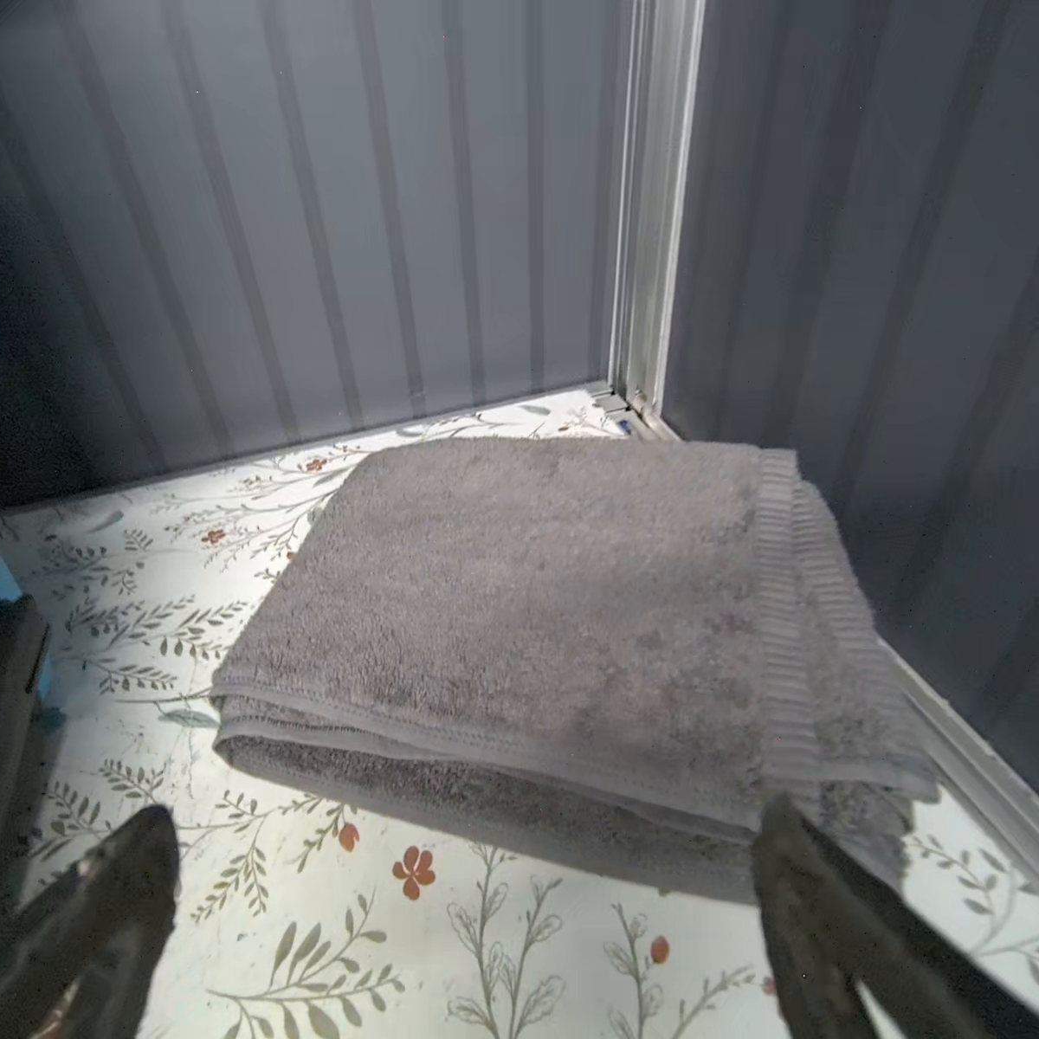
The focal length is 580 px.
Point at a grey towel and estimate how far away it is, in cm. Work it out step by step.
Pixel: (553, 633)
Edges: (278, 582), (903, 702)
Size in pixels = sqrt((903 - 278)^2 + (702 - 582)^2) = 636 px
Real size ≈ 28.5 cm
Distance from the camera = focal length * real size / size in pixels = 580 * 28.5 / 636 = 26.0 cm
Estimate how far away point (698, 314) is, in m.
0.455
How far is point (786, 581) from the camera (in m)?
0.269
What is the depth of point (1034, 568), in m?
0.248
